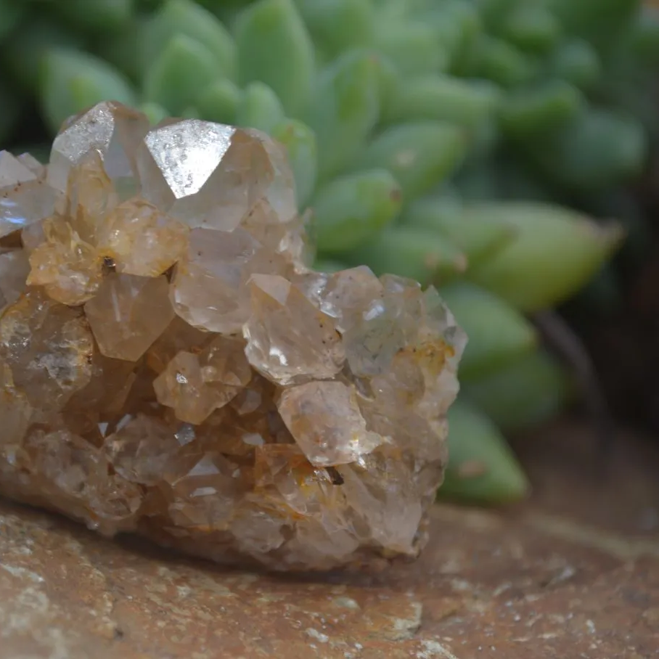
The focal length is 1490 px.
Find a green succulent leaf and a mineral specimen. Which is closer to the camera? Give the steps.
Green succulent leaf: pixel (544, 252), depth: about 23.6 cm
Mineral specimen: pixel (175, 355), depth: about 18.5 cm
Compare the depths: 18.5 < 23.6
Answer: mineral specimen
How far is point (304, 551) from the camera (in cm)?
18.9
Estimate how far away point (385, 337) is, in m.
0.187
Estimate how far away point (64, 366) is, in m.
0.183
